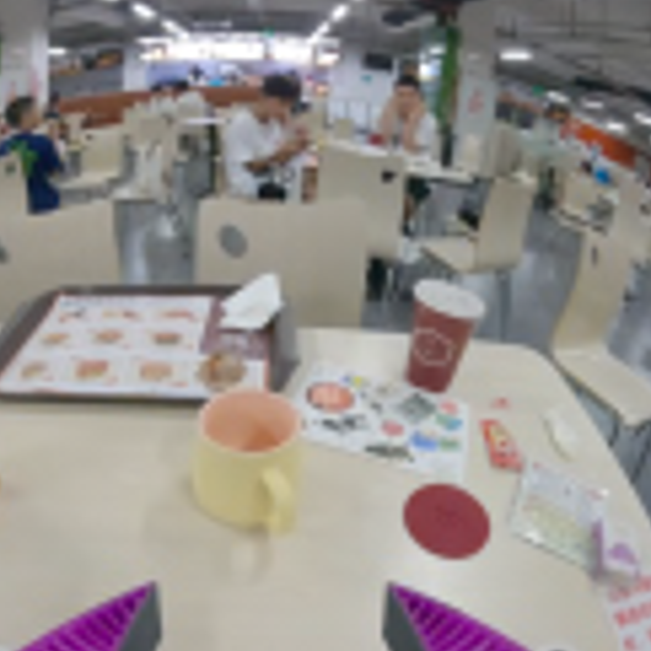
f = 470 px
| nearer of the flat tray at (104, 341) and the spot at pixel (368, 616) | the spot at pixel (368, 616) |
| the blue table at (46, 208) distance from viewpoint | not found |
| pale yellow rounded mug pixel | (250, 454) |
